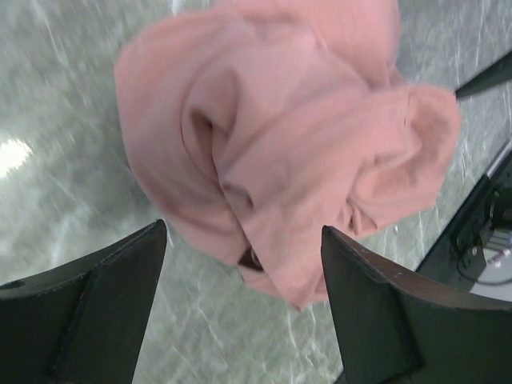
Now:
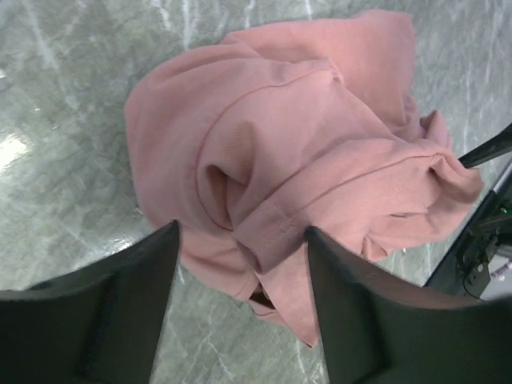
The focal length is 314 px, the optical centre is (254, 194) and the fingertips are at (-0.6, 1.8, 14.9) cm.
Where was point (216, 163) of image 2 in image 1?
[200, 107]
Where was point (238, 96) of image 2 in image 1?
[222, 50]
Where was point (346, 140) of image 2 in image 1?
[328, 90]
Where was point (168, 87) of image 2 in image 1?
[157, 47]
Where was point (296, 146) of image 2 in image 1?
[279, 92]
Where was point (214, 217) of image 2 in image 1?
[199, 164]
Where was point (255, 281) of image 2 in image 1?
[244, 243]
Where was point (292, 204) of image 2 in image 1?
[276, 145]
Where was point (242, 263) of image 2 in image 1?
[230, 224]
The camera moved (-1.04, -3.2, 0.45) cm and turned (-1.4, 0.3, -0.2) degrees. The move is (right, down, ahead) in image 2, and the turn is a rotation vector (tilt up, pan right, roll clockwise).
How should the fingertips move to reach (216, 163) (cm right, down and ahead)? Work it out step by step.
Match in image 1: (200, 107)
Lens distortion: small
Without the rotation = (200, 107) rotated by (1.4, -0.3, 0.2) degrees = (198, 98)
Disparity in y = 98 - 163 = -65 px
Pixels from centre = 98 - 194 = -96 px
Depth = (focal length * move down - pixels from centre * move ahead) / disparity = (314 * (-3.2) - (-96) * 0.45) / (-65) = (-1004.8 - (-43.2)) / (-65) = -961.6 / (-65) = 14.8 cm
Right of the camera = (x - centre x) * depth / focal length = (216 - 254) * 14.8 / 314 = -1.8 cm
Down from the camera = (y - centre y) * depth / focal length = (163 - 194) * 14.8 / 314 = -1.5 cm
Offset = (right, down, depth) - fingertips = (-1.8, -1.5, 14.8) - (-0.6, 1.8, 14.9) = (-1.2, -3.3, -0.1) cm
Would closing now pinch that exact spot? no
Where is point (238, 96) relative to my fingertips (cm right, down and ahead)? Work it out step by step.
Match in image 1: (222, 50)
Lens distortion: small
Without the rotation = (222, 50) rotated by (1.4, -0.3, 0.2) degrees = (220, 40)
Disparity in y = 40 - 96 = -56 px
Pixels from centre = 40 - 194 = -154 px
Depth = (focal length * move down - pixels from centre * move ahead) / disparity = (314 * (-3.2) - (-154) * 0.45) / (-56) = (-1004.8 - (-69.3)) / (-56) = -935.5 / (-56) = 16.7 cm
Right of the camera = (x - centre x) * depth / focal length = (238 - 254) * 16.7 / 314 = -0.9 cm
Down from the camera = (y - centre y) * depth / focal length = (96 - 194) * 16.7 / 314 = -5.2 cm
Offset = (right, down, depth) - fingertips = (-0.9, -5.2, 16.7) - (-0.6, 1.8, 14.9) = (-0.3, -7.0, 1.8) cm
Would closing now pinch that exact spot? no
